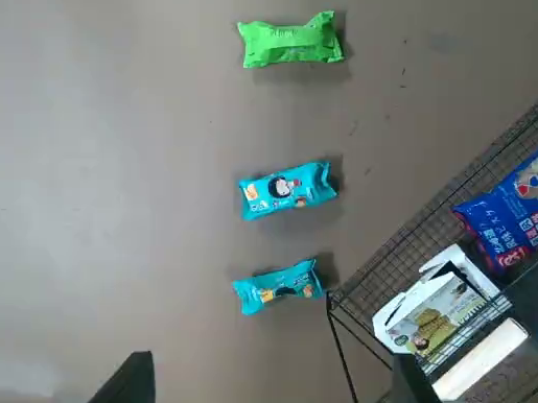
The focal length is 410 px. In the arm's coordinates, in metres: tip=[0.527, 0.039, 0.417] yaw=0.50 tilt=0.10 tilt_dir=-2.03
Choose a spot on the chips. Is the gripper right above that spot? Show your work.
Chips: at (286, 190)
Where the gripper would land: (317, 206)
Error right in the picture ≈ -0.040 m
Error up in the picture ≈ 0.021 m
Picture right, in the arm's axes = (cos(yaw), sin(yaw)) = (cos(0.50), sin(0.50)) = (0.878, 0.479)
Picture up, in the arm's axes = (-sin(yaw), cos(yaw)) = (-0.479, 0.878)
Move = error right · picture right + error up · picture up = -0.040 · (0.878, 0.479) + 0.021 · (-0.479, 0.878) = (-0.045, -0.001) m
Goal = tip + move = (0.527, 0.039) + (-0.045, -0.001) = (0.482, 0.038) m
Distance to move = √((-0.045)² + (-0.001)²) = 0.045 m
Lined up (within 0.02 m)? 0.045 ≥ 0.02, so no
